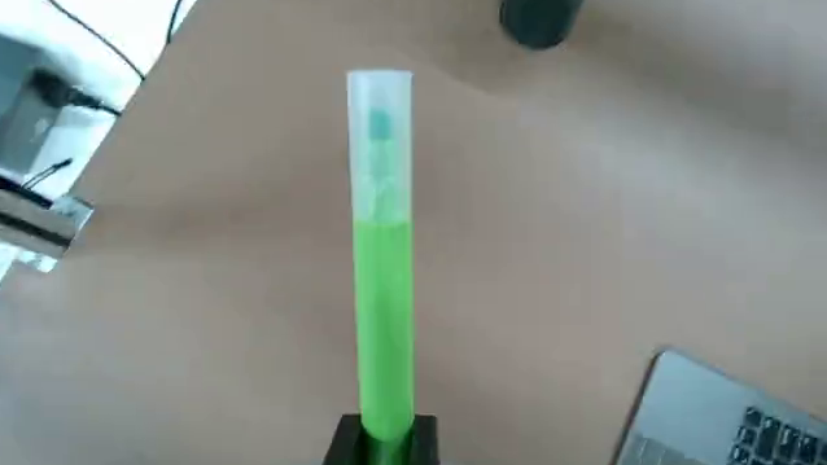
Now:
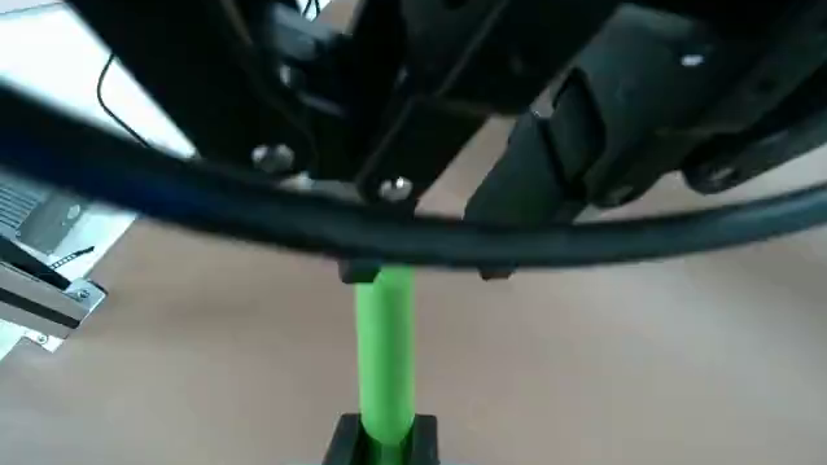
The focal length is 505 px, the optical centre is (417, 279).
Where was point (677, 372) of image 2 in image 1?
[685, 241]
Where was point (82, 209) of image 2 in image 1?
[50, 122]
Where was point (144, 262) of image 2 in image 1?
[128, 173]
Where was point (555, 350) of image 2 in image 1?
[562, 228]
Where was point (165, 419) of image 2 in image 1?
[176, 328]
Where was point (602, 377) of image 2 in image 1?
[610, 251]
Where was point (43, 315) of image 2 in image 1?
[34, 235]
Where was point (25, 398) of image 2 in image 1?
[30, 321]
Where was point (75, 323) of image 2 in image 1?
[67, 241]
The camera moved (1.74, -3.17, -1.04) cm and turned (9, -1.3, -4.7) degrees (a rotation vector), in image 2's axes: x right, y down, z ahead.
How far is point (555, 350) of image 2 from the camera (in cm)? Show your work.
Same point in image 1: (562, 228)
Lens distortion: small
Without the rotation = (562, 228) rotated by (-9, 1.3, 4.7) degrees = (575, 320)
Shift in y = 320 − 350 = -30 px
Pixels from centre = 320 − 279 = 41 px
Depth = (focal length × move down − pixels from centre × move ahead) ÷ shift = (505 × (-3.17) − 41 × (-1.04)) ÷ (-30) = (-1600.85 − (-42.64)) ÷ (-30) = -1558.21 ÷ (-30) = 51.9 cm
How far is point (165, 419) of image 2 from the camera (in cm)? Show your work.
Same point in image 1: (176, 328)
Lens distortion: small
Without the rotation = (176, 328) rotated by (-9, 1.3, 4.7) degrees = (178, 389)
Shift in y = 389 − 419 = -30 px
Pixels from centre = 389 − 279 = 110 px
Depth = (focal length × move down − pixels from centre × move ahead) ÷ shift = (505 × (-3.17) − 110 × (-1.04)) ÷ (-30) = (-1600.85 − (-114.4)) ÷ (-30) = -1486.45 ÷ (-30) = 49.5 cm
